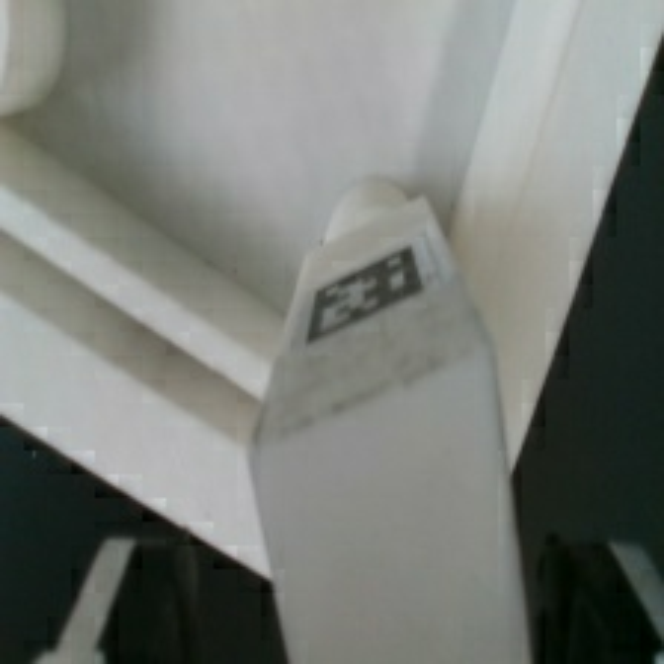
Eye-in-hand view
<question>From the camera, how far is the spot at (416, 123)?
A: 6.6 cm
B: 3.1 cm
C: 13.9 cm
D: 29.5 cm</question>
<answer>C</answer>
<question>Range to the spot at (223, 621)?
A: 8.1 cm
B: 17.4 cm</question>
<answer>B</answer>
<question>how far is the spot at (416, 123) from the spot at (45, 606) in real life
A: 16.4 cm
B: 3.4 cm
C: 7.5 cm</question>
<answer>A</answer>
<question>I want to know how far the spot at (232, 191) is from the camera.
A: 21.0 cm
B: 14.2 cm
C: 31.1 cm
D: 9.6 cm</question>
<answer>B</answer>
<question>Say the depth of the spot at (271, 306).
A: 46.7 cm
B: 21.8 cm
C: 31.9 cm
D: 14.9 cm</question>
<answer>D</answer>
